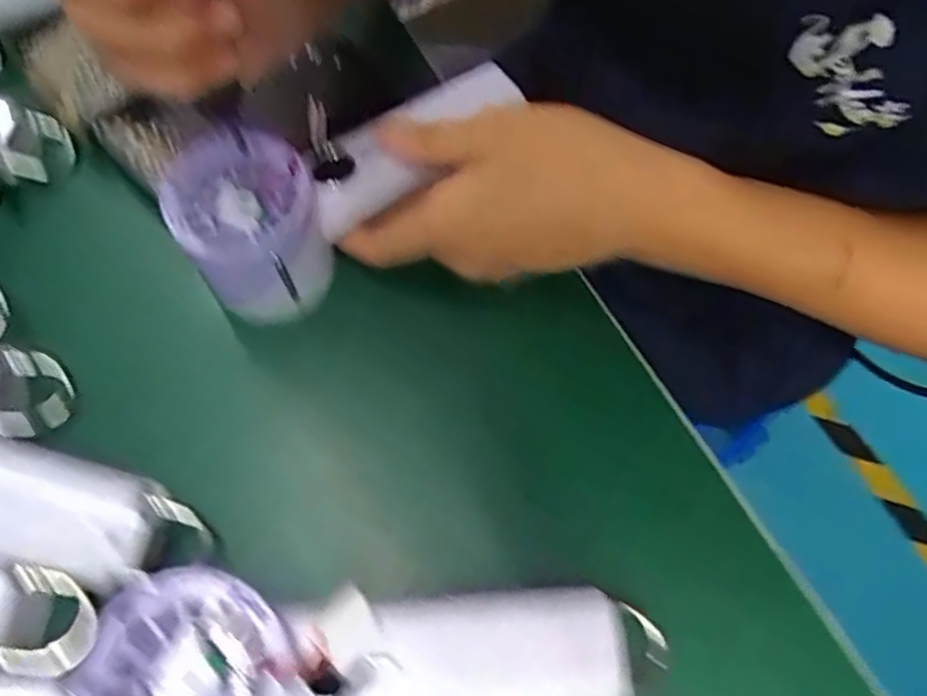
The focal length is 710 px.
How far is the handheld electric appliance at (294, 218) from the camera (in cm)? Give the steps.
Endpoints: (492, 62), (240, 317)
Actual size ≈ 17.2 cm
Size in pixels = √((492 − 240)² + (317 − 62)²) = 359 px
Depth = focal length × actual size / size in pixels = 710 × 17.2 / 359 = 34.0 cm
